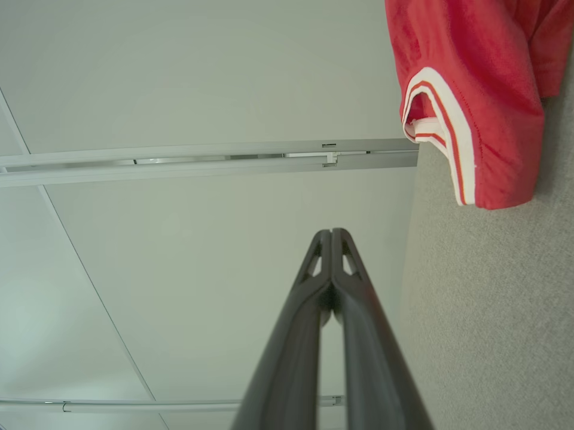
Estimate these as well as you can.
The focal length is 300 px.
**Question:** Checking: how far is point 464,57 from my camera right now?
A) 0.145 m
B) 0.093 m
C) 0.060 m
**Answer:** A)

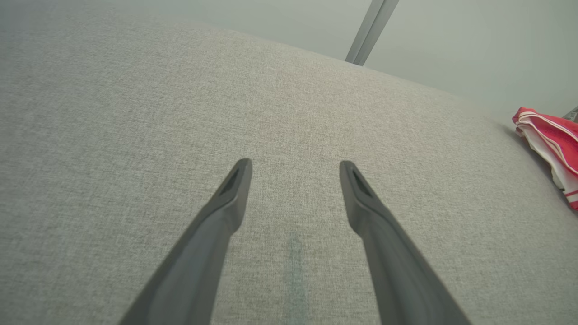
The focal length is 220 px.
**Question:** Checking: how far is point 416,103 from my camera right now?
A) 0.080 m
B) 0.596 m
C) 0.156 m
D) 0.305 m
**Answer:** D)

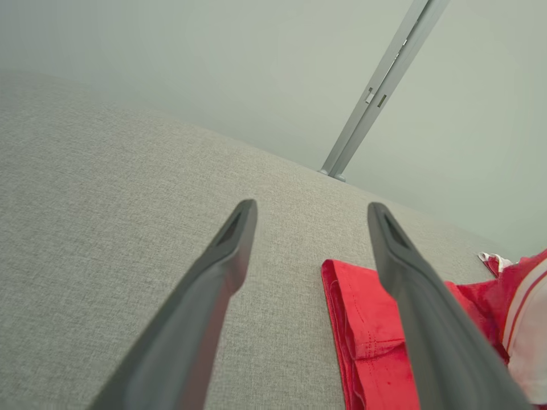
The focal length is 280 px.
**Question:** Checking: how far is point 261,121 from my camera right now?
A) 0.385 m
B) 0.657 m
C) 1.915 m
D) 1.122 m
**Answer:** B)

